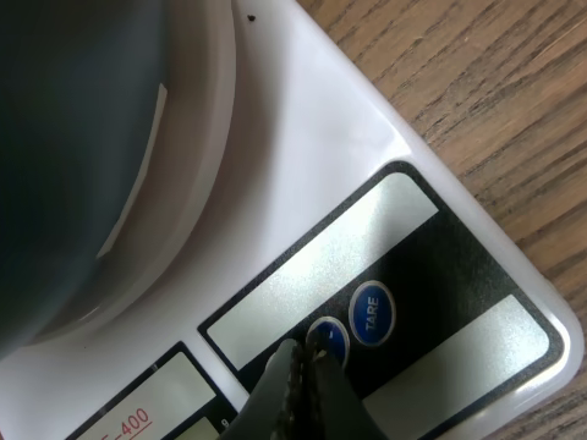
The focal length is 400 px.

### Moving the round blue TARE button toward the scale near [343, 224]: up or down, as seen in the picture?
up

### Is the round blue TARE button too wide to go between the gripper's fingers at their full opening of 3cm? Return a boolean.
false

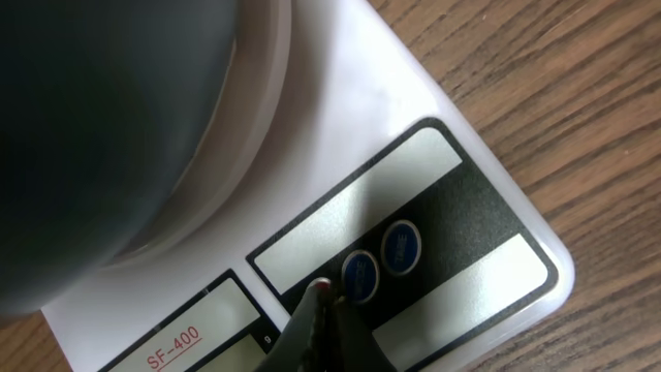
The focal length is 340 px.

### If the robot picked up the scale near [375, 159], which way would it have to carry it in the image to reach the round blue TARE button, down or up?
down

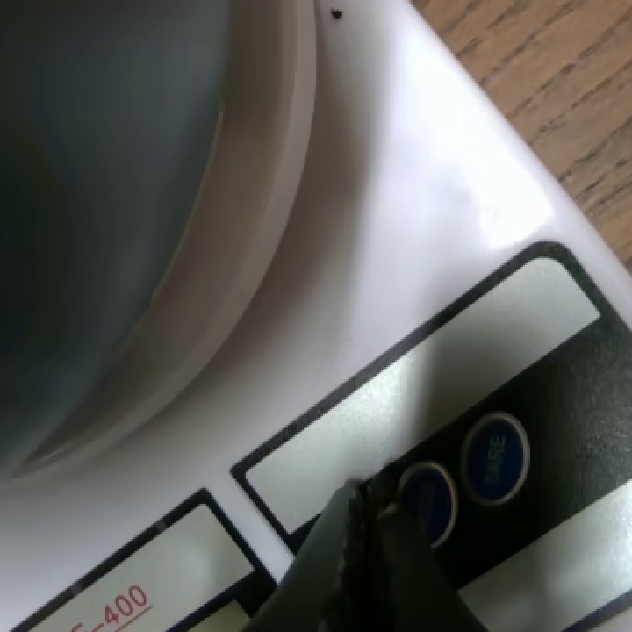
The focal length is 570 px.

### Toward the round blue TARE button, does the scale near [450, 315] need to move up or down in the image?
down

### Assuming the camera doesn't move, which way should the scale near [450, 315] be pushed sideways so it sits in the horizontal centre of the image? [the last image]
left

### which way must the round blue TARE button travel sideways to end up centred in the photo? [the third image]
left

